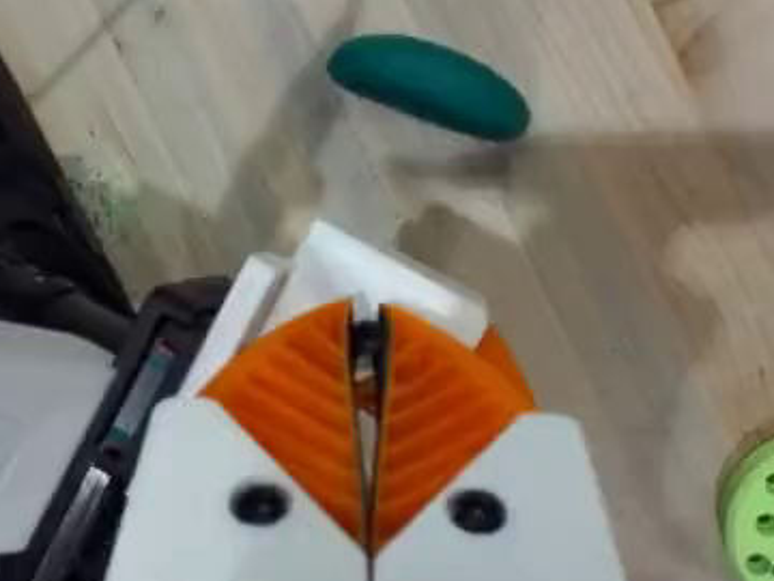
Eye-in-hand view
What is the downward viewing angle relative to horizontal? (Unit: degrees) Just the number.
76
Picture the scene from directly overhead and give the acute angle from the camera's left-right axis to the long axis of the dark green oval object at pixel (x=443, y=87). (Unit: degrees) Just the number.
20
